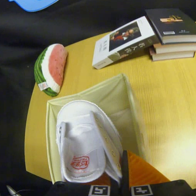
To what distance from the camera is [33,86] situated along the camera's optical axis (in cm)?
78.8

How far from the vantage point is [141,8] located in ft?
1.57

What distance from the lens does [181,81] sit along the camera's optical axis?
0.34m

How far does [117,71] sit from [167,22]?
28.5cm

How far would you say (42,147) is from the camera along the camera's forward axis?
1.620 feet

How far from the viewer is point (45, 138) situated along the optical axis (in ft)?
1.65

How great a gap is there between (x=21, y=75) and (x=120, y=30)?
0.69 metres

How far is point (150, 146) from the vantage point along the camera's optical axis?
1.001ft

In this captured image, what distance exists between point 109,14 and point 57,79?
0.47m

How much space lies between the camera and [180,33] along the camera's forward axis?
27.1 cm

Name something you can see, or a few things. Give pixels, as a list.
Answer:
- open cream fabric storage box (117, 93)
- white canvas shoe (86, 143)

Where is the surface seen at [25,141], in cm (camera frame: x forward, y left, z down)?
(57.7, 41.8, 26.2)

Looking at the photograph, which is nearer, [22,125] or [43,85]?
[43,85]

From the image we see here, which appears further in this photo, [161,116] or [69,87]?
[69,87]

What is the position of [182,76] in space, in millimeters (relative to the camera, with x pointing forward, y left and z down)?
(340, -270, -84)

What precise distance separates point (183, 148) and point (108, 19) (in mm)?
738

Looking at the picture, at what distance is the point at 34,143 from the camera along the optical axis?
0.53 meters

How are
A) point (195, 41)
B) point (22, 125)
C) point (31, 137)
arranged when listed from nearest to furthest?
point (195, 41), point (31, 137), point (22, 125)
